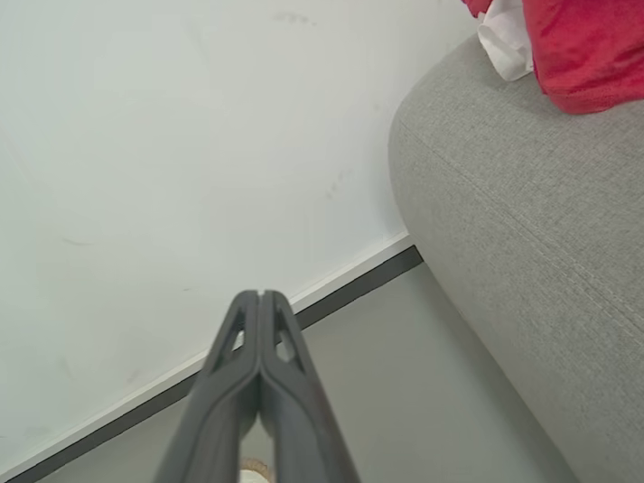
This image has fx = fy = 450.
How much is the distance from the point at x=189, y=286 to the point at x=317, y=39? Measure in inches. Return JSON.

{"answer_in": 15.9}

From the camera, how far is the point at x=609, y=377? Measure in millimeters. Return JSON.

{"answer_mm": 221}

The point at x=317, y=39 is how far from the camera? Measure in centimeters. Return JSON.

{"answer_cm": 55.4}

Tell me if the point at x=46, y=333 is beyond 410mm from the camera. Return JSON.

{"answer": true}

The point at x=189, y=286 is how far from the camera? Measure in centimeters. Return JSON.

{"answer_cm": 69.6}

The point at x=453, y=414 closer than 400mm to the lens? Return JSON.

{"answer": false}

